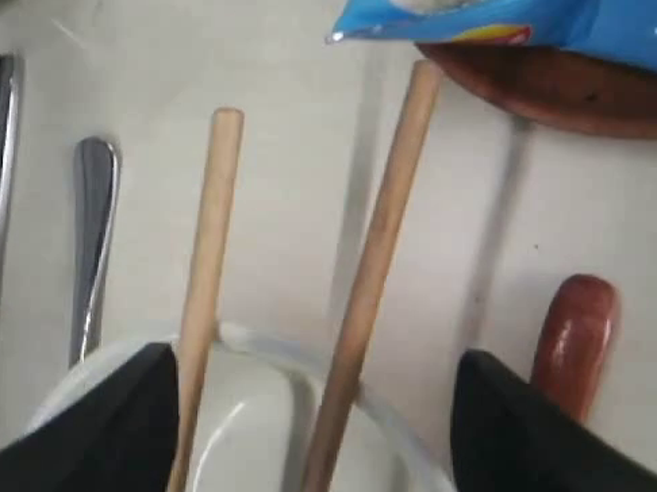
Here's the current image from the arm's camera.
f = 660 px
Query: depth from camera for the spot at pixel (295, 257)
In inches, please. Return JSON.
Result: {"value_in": 8.0}
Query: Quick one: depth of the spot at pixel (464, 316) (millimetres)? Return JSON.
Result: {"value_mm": 184}
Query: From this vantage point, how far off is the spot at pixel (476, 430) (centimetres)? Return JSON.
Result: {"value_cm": 10.6}
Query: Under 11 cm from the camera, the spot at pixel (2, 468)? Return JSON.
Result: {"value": true}
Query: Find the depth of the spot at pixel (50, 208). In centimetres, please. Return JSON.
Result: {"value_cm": 24.3}
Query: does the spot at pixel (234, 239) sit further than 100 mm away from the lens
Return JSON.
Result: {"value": true}
